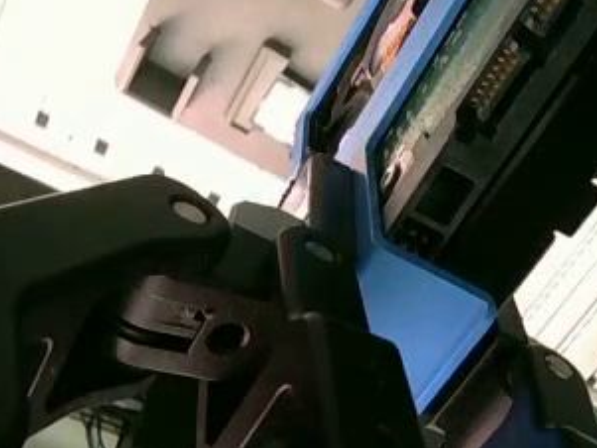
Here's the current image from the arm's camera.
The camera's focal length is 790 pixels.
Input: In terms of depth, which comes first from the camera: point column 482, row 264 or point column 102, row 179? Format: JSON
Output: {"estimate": "point column 482, row 264"}
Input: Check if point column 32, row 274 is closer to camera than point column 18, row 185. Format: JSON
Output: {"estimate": true}
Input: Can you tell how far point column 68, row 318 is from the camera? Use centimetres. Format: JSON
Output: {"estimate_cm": 9.3}
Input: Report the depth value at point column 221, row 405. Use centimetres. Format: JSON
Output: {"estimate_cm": 11.0}
